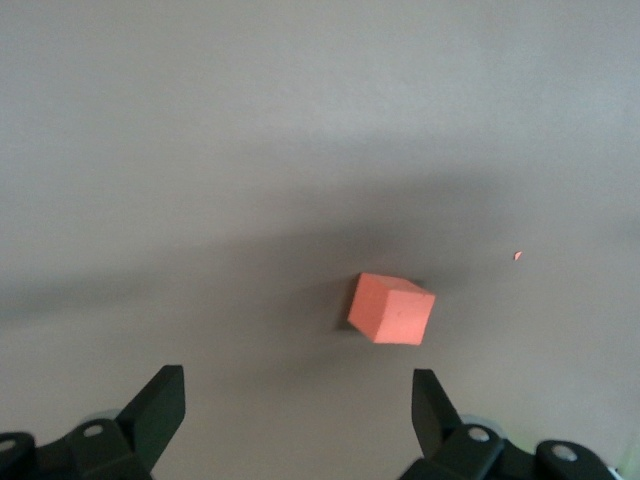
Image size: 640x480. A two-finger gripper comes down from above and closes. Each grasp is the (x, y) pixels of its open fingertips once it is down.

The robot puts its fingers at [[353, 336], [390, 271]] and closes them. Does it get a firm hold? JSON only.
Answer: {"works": true}

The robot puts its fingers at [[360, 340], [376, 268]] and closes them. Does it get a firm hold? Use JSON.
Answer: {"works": true}

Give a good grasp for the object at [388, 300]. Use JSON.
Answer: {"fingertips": [[386, 344], [411, 270]]}

